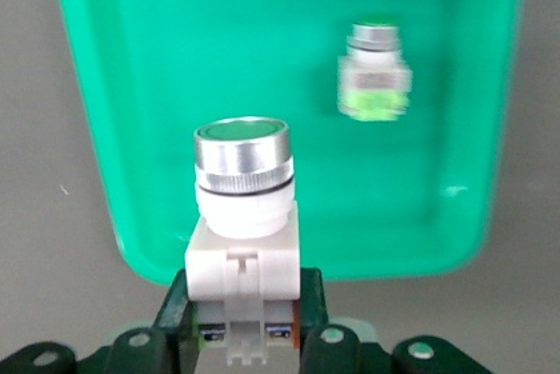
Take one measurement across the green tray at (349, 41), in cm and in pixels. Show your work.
Physical size ≈ 26.4 cm
Edges: (71, 41), (514, 41)
Apparent size = 514 - 71 = 443 px
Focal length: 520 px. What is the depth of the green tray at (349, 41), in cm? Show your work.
Distance = focal length × physical size / apparent size = 520 × 26.4 / 443 = 31.0 cm
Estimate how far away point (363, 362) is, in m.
0.115
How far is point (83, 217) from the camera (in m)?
0.395
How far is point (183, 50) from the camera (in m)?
0.338
